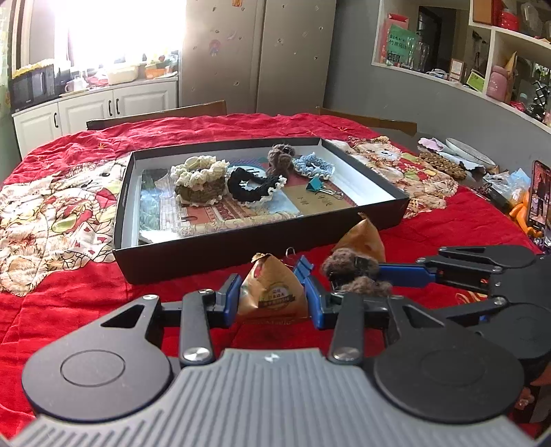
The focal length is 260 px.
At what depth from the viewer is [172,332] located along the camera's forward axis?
0.525 feet

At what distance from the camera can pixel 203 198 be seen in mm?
282

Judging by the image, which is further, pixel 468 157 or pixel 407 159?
pixel 468 157

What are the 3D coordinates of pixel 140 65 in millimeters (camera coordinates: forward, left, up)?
(1480, 988, 1147)

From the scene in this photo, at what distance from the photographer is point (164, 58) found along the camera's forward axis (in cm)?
147.3

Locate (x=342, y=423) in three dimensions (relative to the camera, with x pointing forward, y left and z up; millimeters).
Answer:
(37, -14, -40)

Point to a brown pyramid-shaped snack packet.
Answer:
(272,292)

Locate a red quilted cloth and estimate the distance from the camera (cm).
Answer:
[69, 285], 17.4 cm

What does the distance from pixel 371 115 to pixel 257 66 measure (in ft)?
2.31

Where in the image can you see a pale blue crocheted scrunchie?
[315, 165]

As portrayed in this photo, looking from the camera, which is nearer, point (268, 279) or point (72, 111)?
point (268, 279)

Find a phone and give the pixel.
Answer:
(541,198)

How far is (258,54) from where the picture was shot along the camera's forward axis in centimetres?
124.7

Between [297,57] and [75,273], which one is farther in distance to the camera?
[297,57]

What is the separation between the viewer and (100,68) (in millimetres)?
1448

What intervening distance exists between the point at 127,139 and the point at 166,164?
0.644 feet

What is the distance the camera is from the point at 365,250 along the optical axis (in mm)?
236

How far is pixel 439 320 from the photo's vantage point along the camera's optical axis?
69 mm

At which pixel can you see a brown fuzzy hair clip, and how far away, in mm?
[281,156], 325 mm

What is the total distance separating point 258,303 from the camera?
0.13 m

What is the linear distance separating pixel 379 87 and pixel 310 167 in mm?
1167

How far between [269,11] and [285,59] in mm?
326

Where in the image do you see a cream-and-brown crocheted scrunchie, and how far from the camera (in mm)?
(200, 181), 274 mm
